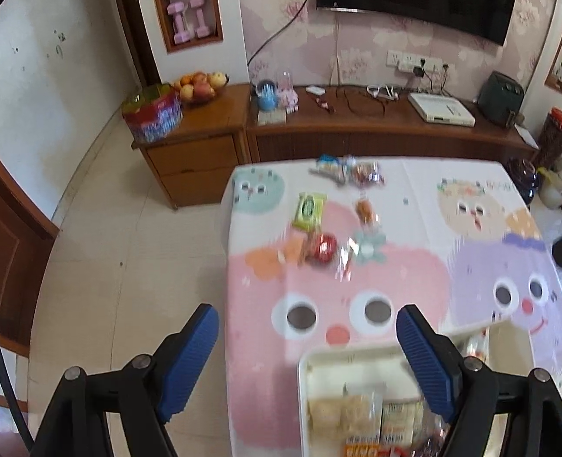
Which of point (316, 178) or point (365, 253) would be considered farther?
point (316, 178)

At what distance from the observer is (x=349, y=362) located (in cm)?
31.0

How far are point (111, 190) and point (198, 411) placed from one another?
1444mm

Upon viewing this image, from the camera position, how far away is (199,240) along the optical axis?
124.0 centimetres

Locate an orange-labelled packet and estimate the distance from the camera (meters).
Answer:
(360, 454), 0.230 meters

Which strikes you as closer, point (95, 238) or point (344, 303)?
point (344, 303)

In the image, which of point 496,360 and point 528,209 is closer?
point 496,360

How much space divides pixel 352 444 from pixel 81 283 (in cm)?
151.6

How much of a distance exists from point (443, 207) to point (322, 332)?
0.33 metres

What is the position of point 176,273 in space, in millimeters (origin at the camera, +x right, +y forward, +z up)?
(-483, 1151, -200)

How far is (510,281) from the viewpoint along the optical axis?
34.3cm

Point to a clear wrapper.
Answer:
(346, 256)

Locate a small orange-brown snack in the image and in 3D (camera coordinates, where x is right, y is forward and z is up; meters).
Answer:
(366, 211), at (0.145, 0.439, 0.030)

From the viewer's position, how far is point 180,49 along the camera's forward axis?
3.257ft

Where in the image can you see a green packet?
(308, 211)

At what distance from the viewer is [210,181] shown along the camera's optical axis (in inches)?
47.37

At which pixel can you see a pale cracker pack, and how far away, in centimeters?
(345, 415), 24.6 centimeters

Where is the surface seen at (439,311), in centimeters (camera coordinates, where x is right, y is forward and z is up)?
(23.8, 34.0, -12.5)

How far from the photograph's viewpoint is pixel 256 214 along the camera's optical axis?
46.9 centimetres

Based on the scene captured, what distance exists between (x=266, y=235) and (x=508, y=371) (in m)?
0.45

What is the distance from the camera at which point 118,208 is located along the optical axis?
143.0cm

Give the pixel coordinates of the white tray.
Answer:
(306, 421)

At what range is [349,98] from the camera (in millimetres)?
1213
